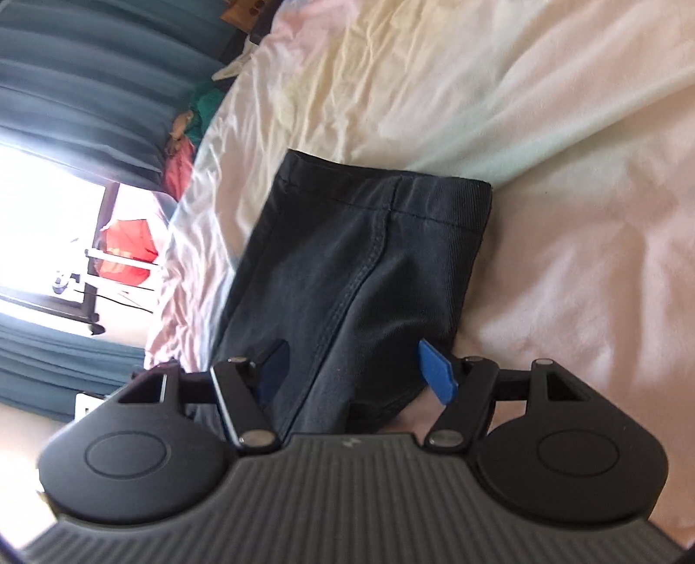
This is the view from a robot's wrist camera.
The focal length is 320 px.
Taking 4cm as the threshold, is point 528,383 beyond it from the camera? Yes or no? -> yes
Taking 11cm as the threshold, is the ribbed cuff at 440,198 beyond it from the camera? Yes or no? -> yes
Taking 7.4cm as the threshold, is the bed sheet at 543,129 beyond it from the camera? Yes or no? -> yes
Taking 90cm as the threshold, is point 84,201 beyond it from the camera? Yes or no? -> yes
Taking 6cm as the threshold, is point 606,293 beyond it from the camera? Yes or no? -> yes
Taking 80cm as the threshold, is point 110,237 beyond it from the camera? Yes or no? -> yes
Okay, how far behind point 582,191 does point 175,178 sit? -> 115.9cm
